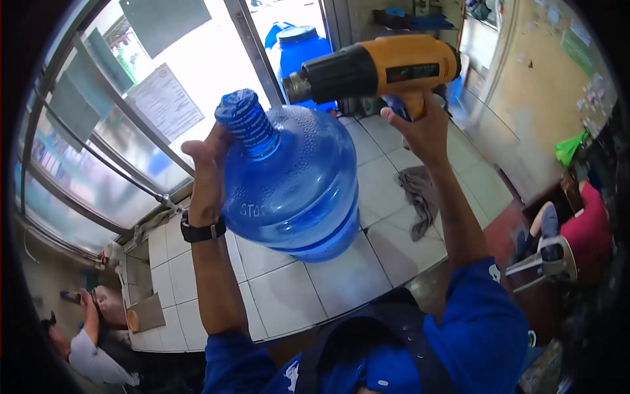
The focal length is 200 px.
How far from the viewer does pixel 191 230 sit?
22.2 cm

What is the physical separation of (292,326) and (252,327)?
13.7 cm

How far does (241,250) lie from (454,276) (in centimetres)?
62.5

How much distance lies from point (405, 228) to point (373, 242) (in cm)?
10.8

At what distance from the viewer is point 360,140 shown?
0.732 m

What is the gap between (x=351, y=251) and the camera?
0.570 meters

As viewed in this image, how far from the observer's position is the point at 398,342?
8.38 inches

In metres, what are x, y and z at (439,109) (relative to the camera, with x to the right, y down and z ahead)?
(0.175, -0.132, 0.250)

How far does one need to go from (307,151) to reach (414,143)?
0.157 metres

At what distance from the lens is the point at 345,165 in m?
0.285

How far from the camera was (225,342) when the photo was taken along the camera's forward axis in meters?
0.227

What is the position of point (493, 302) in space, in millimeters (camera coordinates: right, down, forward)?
(235, 148, 175)

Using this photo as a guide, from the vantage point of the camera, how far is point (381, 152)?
27.51 inches

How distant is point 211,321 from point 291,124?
34.3cm

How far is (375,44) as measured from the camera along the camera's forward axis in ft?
0.584

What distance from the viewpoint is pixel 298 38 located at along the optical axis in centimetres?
46.0

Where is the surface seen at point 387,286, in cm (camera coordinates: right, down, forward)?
(17.7, 25.4, 50.7)

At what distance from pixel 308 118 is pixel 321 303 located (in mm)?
483
